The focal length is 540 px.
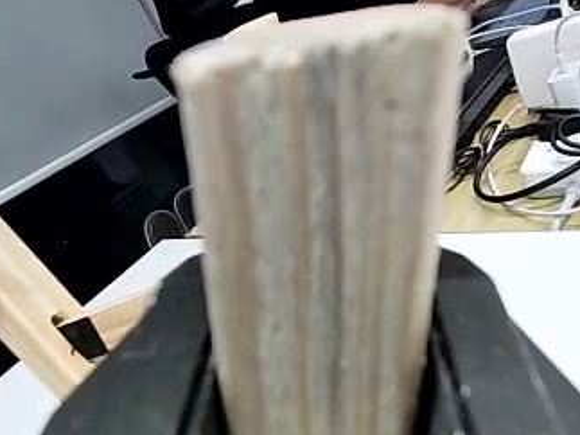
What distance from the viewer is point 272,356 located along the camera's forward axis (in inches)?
2.58

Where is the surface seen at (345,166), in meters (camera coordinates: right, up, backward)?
(0.006, 0.005, -0.057)

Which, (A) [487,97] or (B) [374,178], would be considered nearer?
(B) [374,178]

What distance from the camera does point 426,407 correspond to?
0.220 feet

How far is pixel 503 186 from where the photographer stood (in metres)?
0.495

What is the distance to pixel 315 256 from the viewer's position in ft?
0.200

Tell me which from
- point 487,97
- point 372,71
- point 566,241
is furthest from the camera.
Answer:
point 487,97

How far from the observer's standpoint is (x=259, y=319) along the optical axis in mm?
64

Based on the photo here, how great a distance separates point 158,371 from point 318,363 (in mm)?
19

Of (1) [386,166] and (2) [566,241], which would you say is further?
(2) [566,241]

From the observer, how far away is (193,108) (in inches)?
2.23

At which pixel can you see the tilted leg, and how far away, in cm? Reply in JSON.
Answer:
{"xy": [322, 290], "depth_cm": 6.2}

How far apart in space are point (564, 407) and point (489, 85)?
2.268 feet

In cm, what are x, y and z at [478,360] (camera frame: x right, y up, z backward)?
(2.2, -1.7, -6.3)

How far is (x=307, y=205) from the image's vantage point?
0.193 ft

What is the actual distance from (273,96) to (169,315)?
1.35 inches

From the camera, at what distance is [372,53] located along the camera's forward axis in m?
0.054
